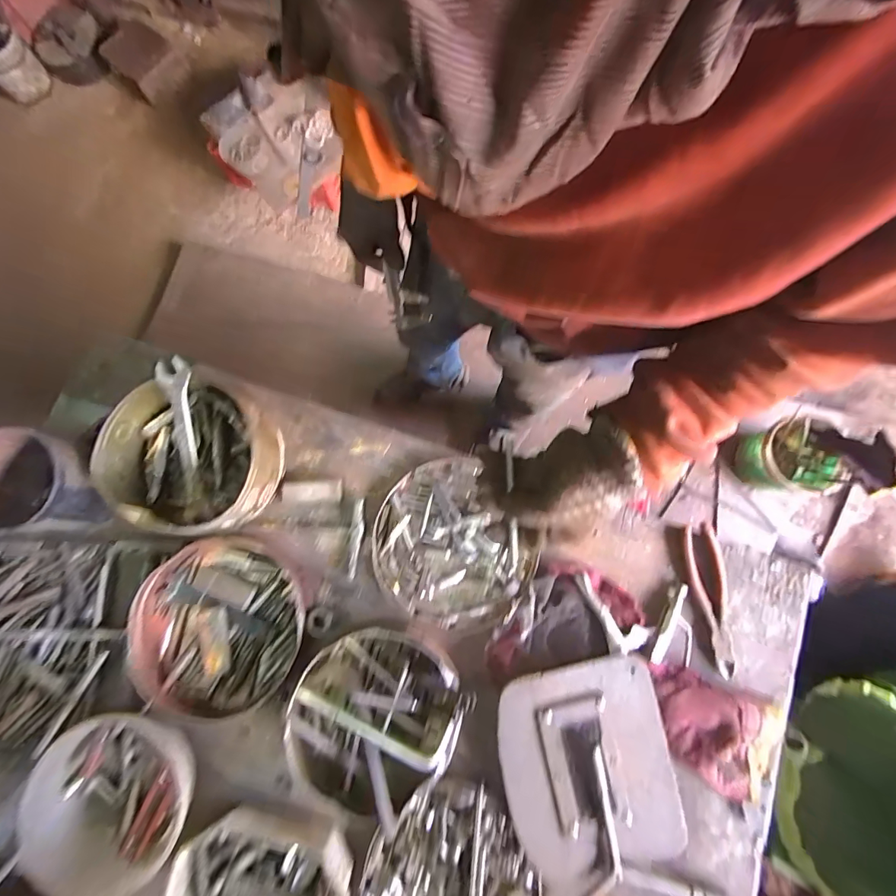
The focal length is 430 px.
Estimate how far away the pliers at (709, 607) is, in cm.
53.6
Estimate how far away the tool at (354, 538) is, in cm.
56.5
